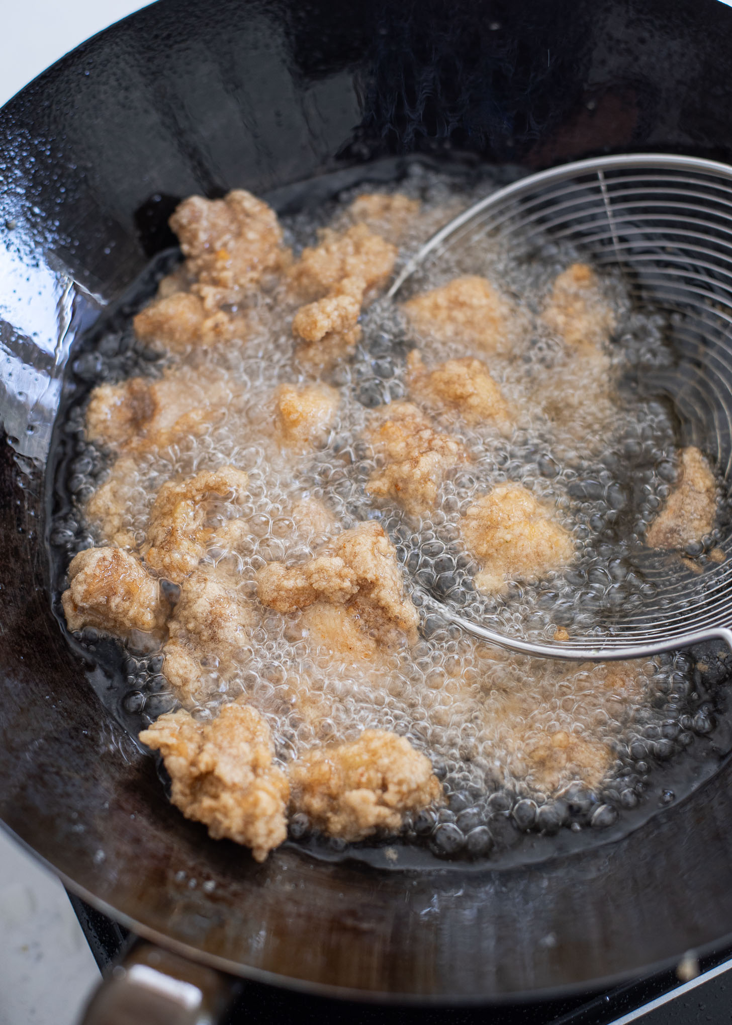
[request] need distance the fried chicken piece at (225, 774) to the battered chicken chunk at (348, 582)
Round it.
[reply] 3 inches.
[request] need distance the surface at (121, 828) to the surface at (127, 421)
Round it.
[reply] 7 inches.
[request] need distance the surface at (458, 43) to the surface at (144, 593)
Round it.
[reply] 12 inches.
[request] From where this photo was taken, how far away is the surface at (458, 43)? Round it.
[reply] 18 inches.
